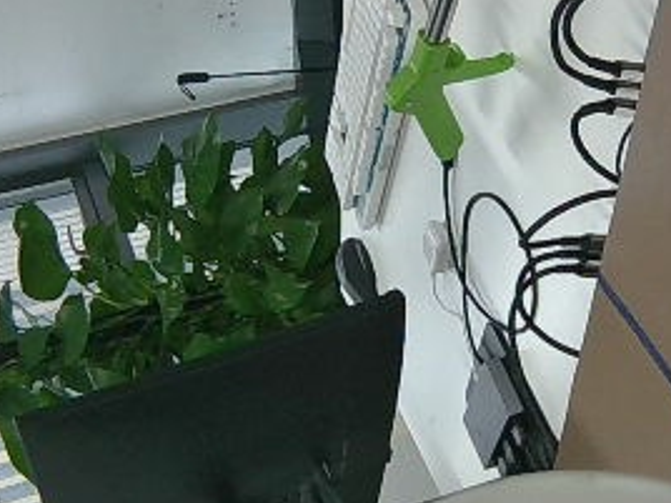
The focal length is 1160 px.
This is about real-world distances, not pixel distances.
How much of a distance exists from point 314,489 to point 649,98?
2.023ft

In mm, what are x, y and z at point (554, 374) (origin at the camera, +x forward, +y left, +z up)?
(1014, -193, -108)

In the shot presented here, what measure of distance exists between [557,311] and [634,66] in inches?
11.46

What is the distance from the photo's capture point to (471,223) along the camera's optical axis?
1.15 meters

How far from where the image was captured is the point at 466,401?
1.29 metres

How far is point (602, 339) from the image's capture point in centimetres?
76.6

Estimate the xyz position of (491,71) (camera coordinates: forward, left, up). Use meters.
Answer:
(0.967, -0.131, 0.151)

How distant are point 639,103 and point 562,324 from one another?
0.34m

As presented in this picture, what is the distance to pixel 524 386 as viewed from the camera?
3.611ft

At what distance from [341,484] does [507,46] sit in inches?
17.99

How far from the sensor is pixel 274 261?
303.2 cm

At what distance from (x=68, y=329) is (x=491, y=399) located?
1.92 m

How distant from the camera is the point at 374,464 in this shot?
1141 millimetres

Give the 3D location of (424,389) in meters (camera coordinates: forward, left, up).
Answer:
(1.448, -0.111, -0.171)

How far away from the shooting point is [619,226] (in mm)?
702

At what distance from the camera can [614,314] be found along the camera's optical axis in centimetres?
74.1

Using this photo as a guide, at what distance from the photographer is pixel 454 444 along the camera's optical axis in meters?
1.38
